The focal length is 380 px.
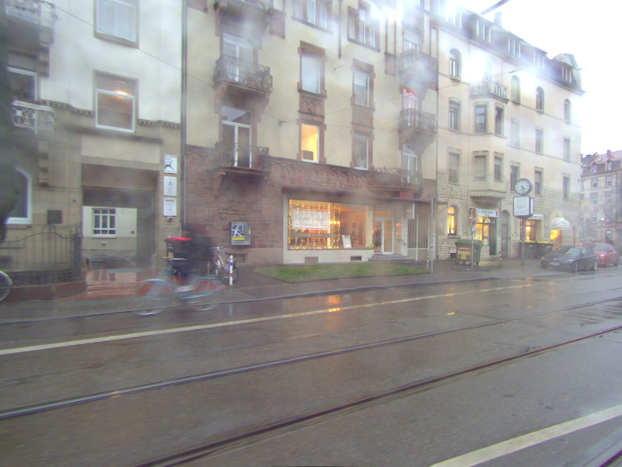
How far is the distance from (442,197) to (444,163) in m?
2.19

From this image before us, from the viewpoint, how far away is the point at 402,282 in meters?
13.4

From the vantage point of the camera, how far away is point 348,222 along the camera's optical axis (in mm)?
27966

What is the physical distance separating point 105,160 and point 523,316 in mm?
14543

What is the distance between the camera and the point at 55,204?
1367cm

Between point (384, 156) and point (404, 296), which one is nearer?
point (404, 296)

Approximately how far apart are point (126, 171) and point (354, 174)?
456 inches

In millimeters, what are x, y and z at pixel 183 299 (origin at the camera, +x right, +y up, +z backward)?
(-2687, -1342, -8104)

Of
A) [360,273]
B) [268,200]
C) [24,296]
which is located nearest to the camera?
[24,296]

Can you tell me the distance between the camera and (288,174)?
19.1m

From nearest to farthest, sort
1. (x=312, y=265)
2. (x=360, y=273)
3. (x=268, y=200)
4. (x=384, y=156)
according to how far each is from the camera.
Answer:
(x=360, y=273) < (x=312, y=265) < (x=268, y=200) < (x=384, y=156)

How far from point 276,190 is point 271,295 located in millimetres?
9274

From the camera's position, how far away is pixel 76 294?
9.32 m

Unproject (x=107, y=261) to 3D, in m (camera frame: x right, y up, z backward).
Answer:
(-9.87, -1.29, -18.71)

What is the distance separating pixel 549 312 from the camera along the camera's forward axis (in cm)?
792

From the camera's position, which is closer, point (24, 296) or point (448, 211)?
point (24, 296)

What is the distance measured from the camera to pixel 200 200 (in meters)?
16.8

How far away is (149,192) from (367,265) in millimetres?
9703

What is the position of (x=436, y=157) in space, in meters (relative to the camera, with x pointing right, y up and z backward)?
(8.37, 4.85, -25.43)

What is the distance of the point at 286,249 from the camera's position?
62.7 ft

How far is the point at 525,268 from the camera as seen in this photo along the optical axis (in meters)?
20.7

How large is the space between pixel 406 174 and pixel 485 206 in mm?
8167

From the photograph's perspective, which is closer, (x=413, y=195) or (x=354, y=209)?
(x=413, y=195)
